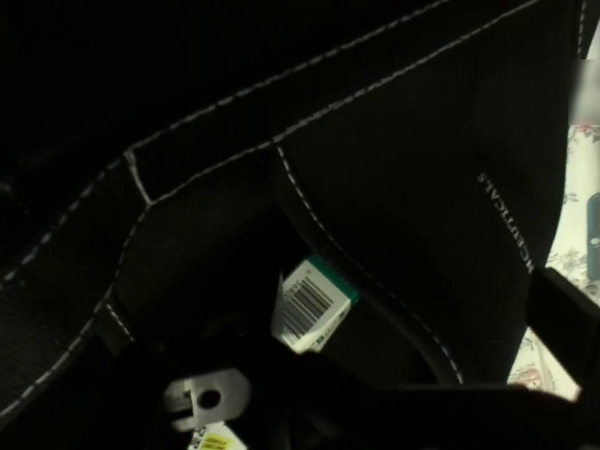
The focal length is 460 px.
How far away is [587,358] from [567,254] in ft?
1.011

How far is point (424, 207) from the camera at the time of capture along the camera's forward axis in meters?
0.189

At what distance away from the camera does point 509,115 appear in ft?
0.671

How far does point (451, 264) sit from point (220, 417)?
4.67 inches

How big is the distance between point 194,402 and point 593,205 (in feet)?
1.186

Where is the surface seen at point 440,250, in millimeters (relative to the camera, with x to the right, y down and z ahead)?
(60, 11, 191)

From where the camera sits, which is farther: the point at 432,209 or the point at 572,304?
the point at 432,209

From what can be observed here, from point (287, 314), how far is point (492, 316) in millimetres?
98

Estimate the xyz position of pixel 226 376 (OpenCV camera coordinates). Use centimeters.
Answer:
(-1.8, 3.7, 11.3)

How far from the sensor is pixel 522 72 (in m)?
0.198

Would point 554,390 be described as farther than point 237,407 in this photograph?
Yes

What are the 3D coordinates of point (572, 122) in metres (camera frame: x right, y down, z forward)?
(0.196, -0.073, 0.321)

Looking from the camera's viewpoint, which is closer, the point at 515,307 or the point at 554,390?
the point at 515,307

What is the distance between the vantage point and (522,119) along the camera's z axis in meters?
0.209

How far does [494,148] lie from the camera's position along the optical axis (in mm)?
206

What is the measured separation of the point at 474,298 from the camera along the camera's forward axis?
0.198 m

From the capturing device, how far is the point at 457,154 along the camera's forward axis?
19.7 centimetres

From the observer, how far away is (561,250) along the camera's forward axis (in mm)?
388

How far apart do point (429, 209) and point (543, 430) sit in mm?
117

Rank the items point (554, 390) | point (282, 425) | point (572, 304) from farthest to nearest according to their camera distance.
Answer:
point (554, 390), point (572, 304), point (282, 425)

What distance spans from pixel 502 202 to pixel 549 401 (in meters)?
0.135

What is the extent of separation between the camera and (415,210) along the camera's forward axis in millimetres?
188

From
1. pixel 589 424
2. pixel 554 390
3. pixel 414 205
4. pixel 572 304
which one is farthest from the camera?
pixel 554 390
